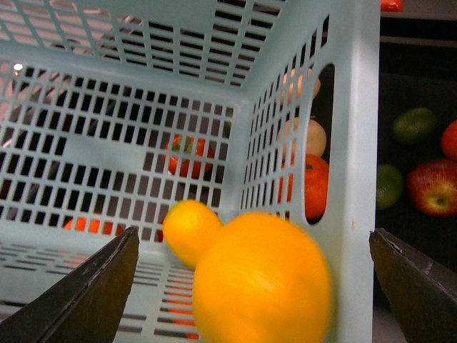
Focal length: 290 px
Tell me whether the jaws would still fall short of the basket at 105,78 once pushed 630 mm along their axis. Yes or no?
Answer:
no
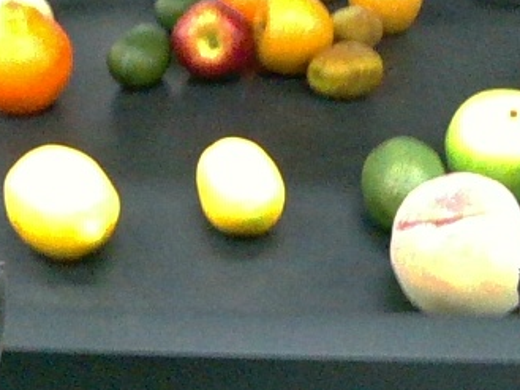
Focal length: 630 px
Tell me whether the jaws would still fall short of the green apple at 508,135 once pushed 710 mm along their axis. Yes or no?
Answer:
no
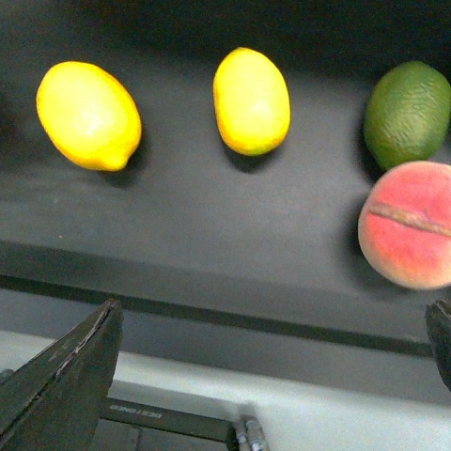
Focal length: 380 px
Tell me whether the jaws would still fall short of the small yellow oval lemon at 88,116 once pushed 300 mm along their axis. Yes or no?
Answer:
no
